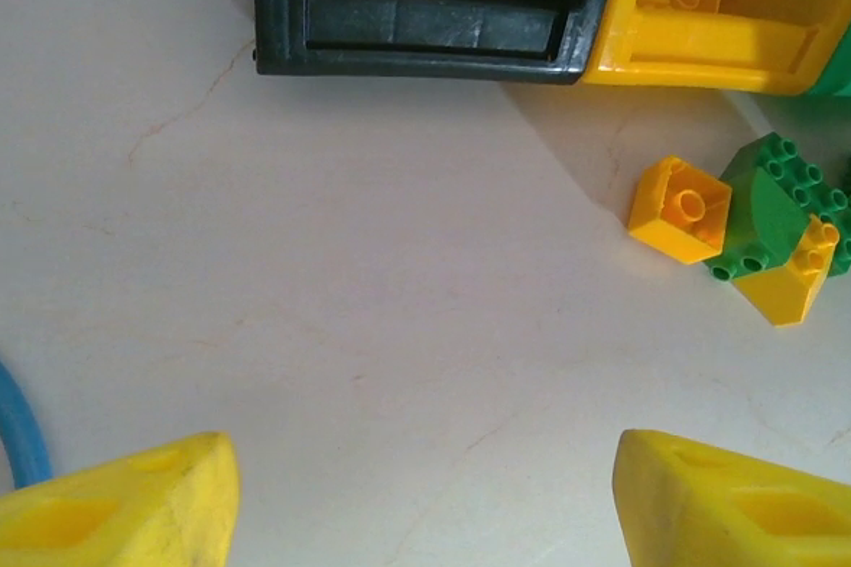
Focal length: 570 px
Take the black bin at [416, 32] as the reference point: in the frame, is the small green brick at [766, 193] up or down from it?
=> down
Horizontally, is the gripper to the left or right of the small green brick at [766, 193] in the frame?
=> left
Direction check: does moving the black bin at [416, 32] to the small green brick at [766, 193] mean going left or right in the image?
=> right
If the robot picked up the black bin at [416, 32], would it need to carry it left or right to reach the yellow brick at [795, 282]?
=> right
